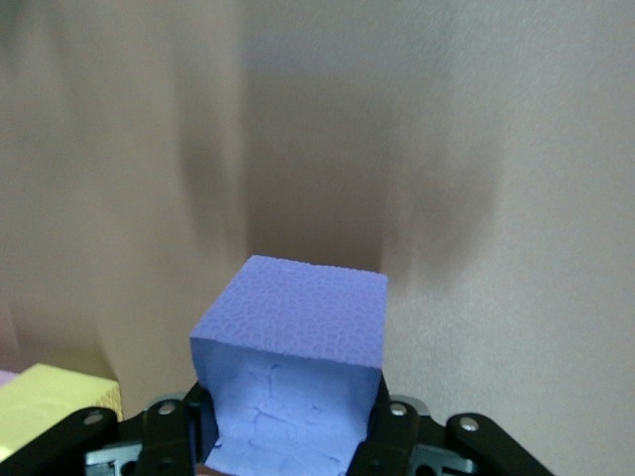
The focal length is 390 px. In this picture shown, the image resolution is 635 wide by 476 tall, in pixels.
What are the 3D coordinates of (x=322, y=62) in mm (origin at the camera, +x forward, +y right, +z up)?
(163, 1, 77)

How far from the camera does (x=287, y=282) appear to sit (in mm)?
150

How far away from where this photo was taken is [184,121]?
18.5cm

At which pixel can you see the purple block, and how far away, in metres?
(287, 347), 0.116 metres

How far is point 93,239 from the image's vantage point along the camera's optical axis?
0.216 m

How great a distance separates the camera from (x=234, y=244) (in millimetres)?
196

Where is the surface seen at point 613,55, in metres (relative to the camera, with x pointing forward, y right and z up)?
(0.140, 0.107, 0.068)

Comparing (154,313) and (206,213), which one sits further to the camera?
(154,313)

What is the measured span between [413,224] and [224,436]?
0.113 meters

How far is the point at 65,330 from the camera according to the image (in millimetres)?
240

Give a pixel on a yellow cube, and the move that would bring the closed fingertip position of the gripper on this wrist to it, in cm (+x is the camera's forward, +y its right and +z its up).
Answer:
[51,401], offset (5.9, -14.7, -3.1)

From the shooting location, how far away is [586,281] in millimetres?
161

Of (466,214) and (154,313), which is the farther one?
(154,313)

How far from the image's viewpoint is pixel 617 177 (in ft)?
0.488

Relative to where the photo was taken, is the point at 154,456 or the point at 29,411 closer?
the point at 154,456

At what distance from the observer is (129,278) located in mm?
217

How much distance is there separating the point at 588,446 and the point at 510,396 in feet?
0.139

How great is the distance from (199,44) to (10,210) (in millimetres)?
156

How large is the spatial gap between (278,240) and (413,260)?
0.065 m
